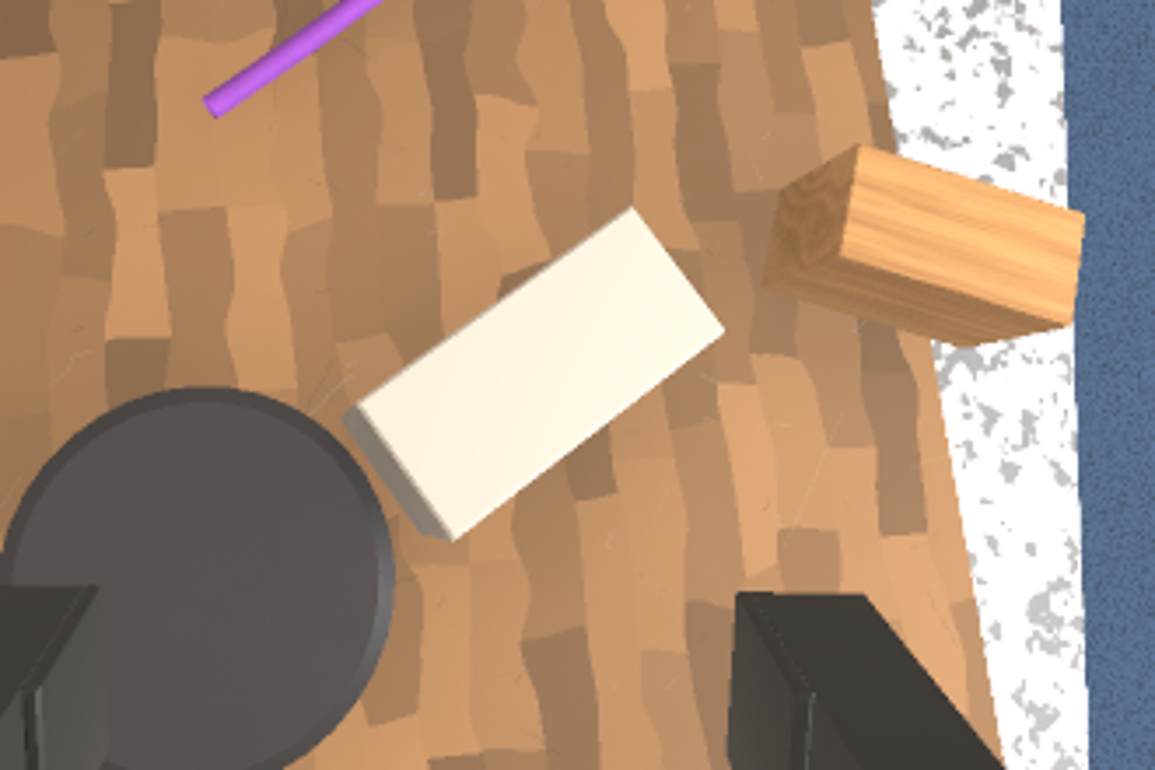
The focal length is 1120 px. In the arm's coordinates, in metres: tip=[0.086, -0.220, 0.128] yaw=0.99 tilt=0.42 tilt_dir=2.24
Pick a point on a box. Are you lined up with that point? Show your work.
Box: pixel (530, 376)
Where the gripper would land: (349, 594)
Error right in the picture ≈ 0.036 m
Error up in the picture ≈ 0.047 m
Picture right, in the arm's axes = (cos(yaw), sin(yaw)) = (cos(0.99), sin(0.99)) = (0.549, 0.836)
Picture up, in the arm's axes = (-sin(yaw), cos(yaw)) = (-0.836, 0.549)
Move = error right · picture right + error up · picture up = 0.036 · (0.549, 0.836) + 0.047 · (-0.836, 0.549) = (-0.020, 0.056) m
Target = tip + move = (0.086, -0.220) + (-0.020, 0.056) = (0.066, -0.164) m
Length of the move = √((-0.020)² + 0.056²) = 0.059 m
Lined up (within 0.02 m)? 0.059 ≥ 0.02, so no
